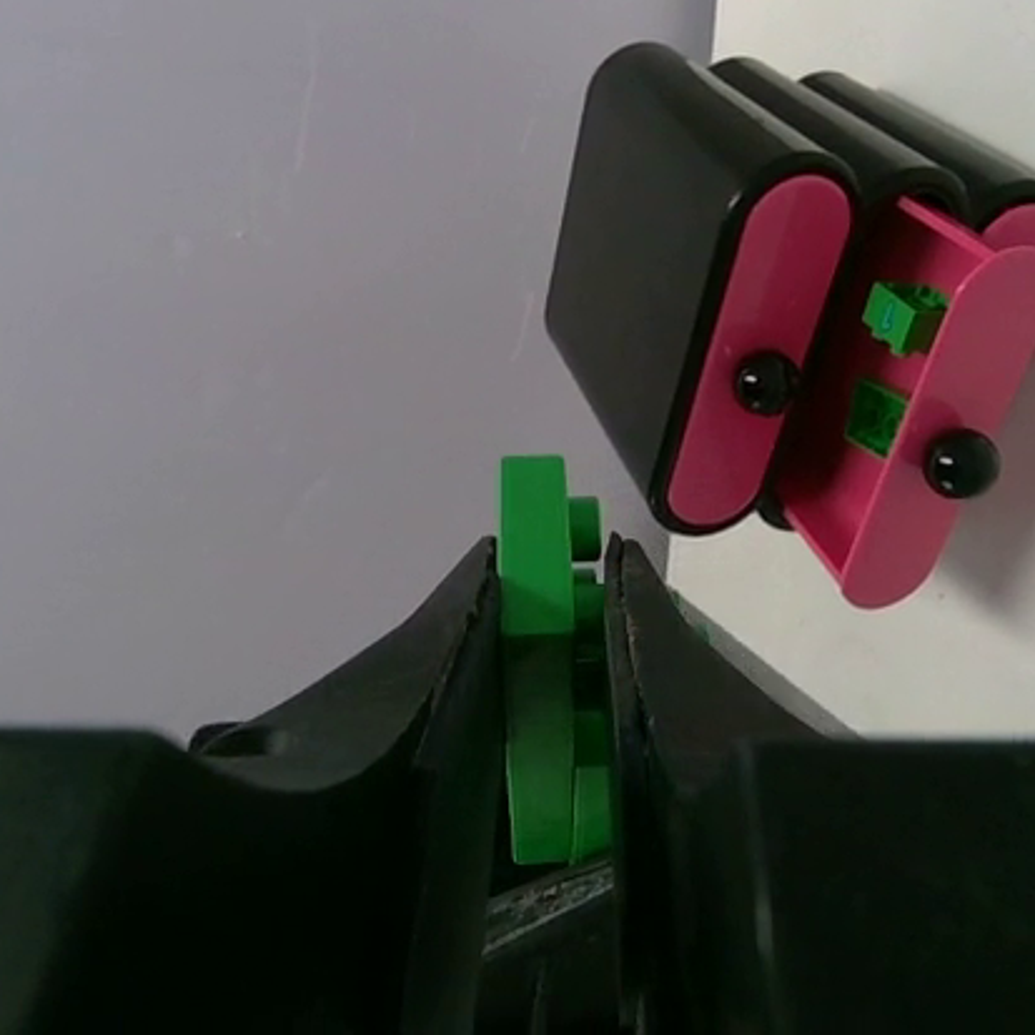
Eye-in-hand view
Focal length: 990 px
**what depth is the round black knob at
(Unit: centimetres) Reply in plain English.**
The round black knob sits 43.1cm from the camera.

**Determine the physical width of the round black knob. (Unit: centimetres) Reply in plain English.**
The true width of the round black knob is 2.6cm.

